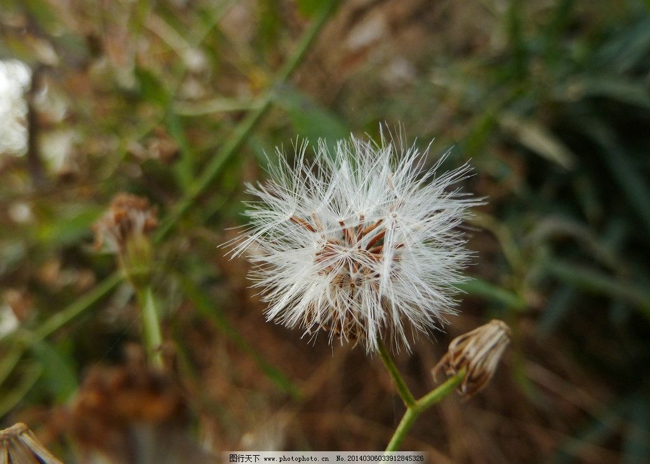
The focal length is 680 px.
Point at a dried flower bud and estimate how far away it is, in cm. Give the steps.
Pixel: (129, 235)
Edges: (122, 193), (138, 285)
Size in pixels = sqrt((138 - 122)**2 + (285 - 193)**2) = 93 px
Physical size ~ 1.0 cm
Distance = focal length * physical size / size in pixels = 680 * 1.0 / 93 = 7.3 cm
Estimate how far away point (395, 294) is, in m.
0.058
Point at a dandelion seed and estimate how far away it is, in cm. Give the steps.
Pixel: (358, 242)
Edges: (229, 242), (467, 252)
Size in pixels = sqrt((467 - 229)**2 + (252 - 242)**2) = 238 px
Physical size ~ 2.1 cm
Distance = focal length * physical size / size in pixels = 680 * 2.1 / 238 = 6.0 cm
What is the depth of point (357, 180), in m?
0.065
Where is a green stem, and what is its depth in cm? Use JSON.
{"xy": [411, 401], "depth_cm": 5.7}
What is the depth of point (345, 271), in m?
0.059
